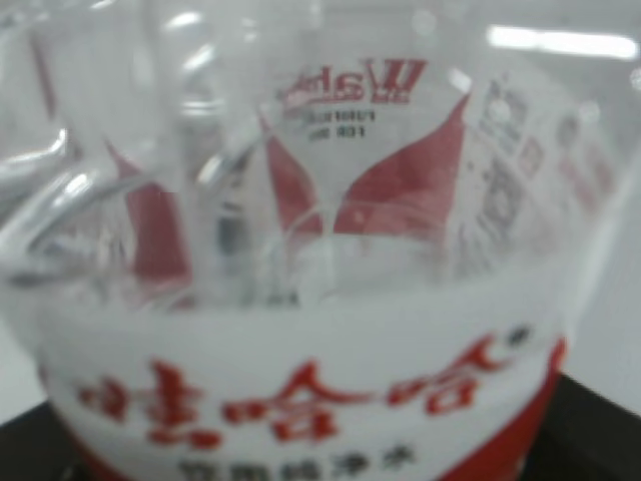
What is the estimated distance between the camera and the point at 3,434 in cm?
6.7

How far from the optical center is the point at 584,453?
0.058 metres

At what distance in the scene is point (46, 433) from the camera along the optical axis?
0.066 meters

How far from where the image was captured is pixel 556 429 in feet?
0.212

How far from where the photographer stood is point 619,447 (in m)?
0.060

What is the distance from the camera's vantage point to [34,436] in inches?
2.58
